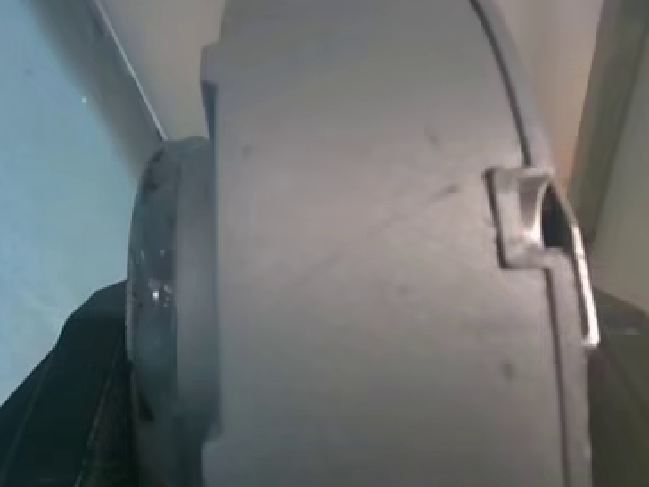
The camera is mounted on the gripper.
distance camera the housing at column 396, row 327
In inches, please. Return JSON.
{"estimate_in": 2.5}
For my depth test, please say which of point column 444, row 327 and point column 73, row 102 is the farther object. Return JSON.
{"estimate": "point column 73, row 102"}
In this image, is point column 209, row 391 over 6in away from the camera? Return JSON.
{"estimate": false}
